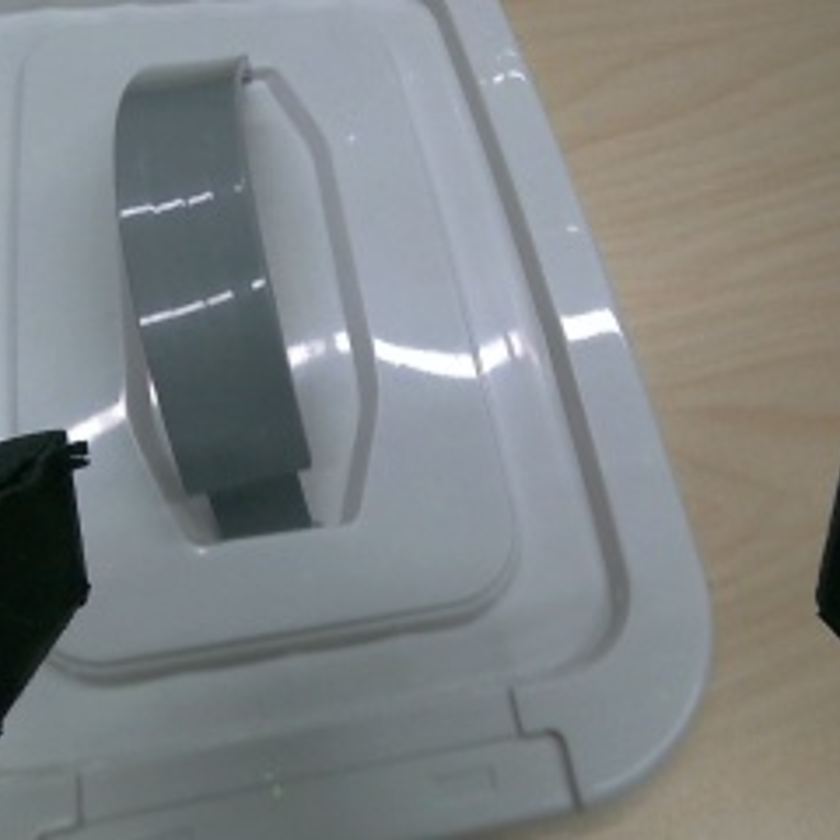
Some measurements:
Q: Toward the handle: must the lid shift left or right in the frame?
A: left
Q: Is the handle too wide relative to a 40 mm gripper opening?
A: no
